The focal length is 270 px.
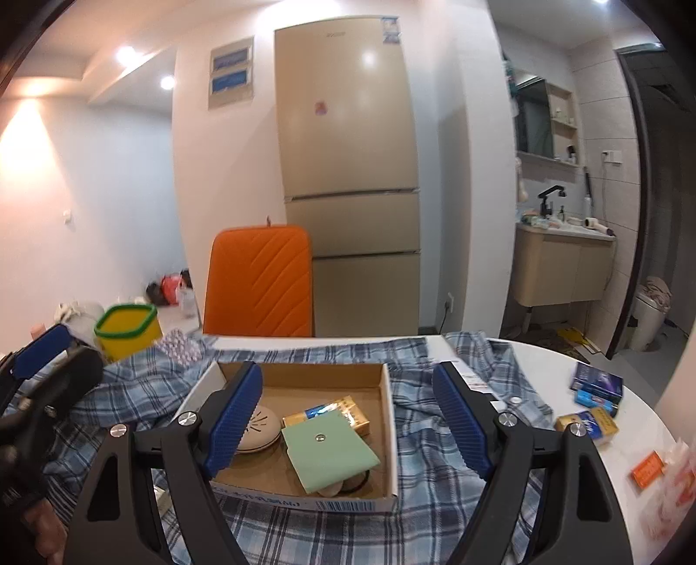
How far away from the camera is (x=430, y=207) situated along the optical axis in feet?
4.84

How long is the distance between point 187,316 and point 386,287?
205.0cm

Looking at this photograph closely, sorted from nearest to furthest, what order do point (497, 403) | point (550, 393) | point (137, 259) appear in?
point (497, 403), point (550, 393), point (137, 259)

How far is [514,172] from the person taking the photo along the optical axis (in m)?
0.94

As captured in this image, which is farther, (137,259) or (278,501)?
(137,259)

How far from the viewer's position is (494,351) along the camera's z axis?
36.7 cm

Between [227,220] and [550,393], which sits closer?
[550,393]

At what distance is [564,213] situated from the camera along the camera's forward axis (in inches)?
51.26

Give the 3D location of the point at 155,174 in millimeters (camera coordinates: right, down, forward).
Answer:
(-2259, -1399, 2296)

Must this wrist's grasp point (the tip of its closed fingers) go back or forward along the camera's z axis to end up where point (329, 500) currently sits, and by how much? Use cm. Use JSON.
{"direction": "forward", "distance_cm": 3.6}

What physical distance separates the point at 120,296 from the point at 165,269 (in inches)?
29.04

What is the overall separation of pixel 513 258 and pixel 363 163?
2.988ft

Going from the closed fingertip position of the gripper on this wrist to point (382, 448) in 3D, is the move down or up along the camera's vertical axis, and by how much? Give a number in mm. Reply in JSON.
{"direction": "down", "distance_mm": 130}

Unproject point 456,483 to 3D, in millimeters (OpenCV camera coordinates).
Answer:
(101, 179, 188)

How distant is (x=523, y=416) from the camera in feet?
0.75

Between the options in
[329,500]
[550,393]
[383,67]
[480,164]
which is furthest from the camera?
[480,164]

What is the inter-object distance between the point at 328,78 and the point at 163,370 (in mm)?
1070

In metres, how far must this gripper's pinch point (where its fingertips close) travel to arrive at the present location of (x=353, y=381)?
0.22

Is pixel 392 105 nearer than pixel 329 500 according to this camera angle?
No

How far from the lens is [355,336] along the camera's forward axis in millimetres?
1194

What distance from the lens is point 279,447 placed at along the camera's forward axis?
0.836ft

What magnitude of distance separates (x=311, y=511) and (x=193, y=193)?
181.5cm

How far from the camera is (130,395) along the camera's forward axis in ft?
0.85

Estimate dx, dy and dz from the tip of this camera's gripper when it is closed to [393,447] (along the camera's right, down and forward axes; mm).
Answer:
(39, 102, 79)

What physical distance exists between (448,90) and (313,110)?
0.72 meters

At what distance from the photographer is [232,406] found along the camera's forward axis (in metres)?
0.08

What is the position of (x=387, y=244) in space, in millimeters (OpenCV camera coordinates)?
(155, -189, 1028)
